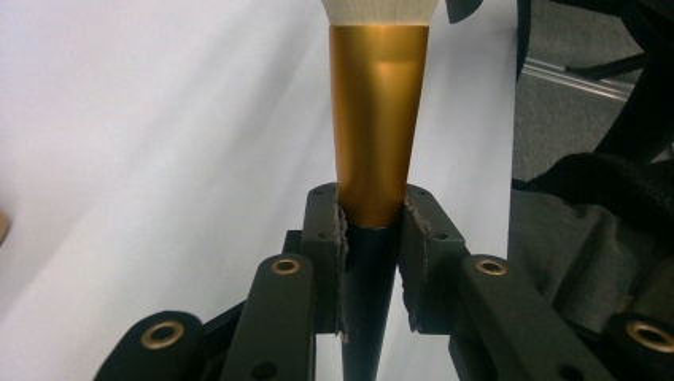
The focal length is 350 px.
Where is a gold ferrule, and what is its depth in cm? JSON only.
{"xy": [377, 51], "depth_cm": 7.4}
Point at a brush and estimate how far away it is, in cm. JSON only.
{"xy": [377, 27], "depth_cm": 7.2}
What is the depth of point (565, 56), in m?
1.38
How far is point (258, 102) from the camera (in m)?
0.25
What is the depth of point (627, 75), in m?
1.35
